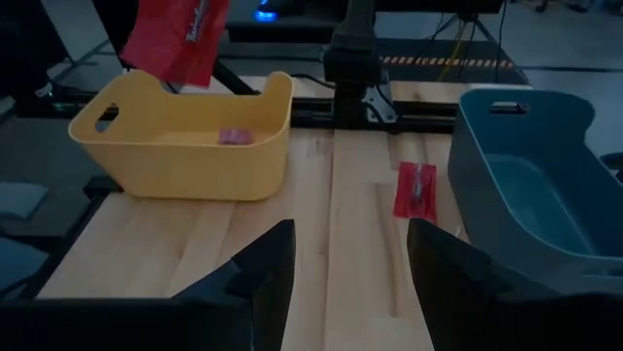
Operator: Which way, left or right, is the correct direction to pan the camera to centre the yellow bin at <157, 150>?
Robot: left
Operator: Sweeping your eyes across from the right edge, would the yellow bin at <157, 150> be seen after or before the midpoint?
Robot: after
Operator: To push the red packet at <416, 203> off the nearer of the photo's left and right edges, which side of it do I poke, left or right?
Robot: left
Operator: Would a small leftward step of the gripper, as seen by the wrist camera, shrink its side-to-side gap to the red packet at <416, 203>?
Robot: no
